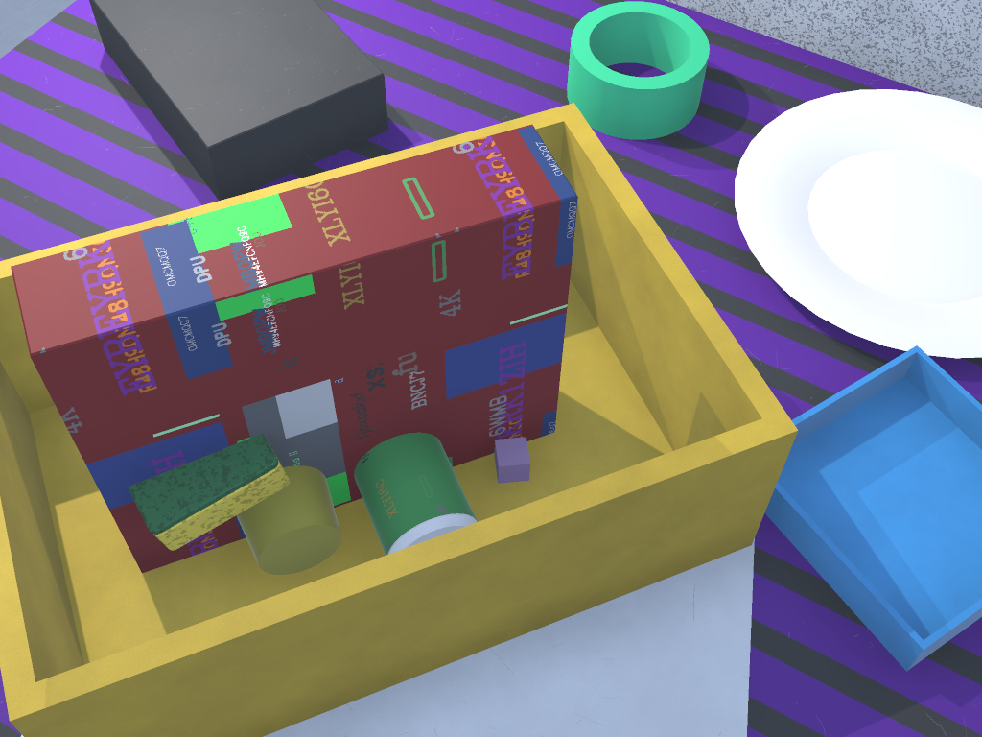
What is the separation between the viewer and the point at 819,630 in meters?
0.636

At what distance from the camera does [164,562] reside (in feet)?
2.122

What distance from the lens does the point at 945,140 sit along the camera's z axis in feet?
2.814

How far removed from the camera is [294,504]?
23.98 inches

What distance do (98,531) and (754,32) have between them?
64.0 cm

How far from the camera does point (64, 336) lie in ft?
1.606

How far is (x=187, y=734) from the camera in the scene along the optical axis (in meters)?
0.558

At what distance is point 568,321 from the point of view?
2.485 ft

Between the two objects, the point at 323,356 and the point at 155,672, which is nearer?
the point at 155,672

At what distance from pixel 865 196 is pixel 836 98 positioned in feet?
0.305

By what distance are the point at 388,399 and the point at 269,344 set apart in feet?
0.299

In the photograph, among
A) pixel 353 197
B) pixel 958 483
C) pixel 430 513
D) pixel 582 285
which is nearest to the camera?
pixel 353 197

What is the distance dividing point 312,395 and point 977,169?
0.542m

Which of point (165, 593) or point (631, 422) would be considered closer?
point (165, 593)

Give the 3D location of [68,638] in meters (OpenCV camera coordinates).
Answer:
(-0.218, 0.139, 0.595)

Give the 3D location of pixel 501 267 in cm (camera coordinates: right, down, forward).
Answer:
(0.5, -4.9, 56.1)

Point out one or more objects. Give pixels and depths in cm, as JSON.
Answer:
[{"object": "cube", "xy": [512, 460], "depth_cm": 67.2}]

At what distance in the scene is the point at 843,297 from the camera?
30.06 inches
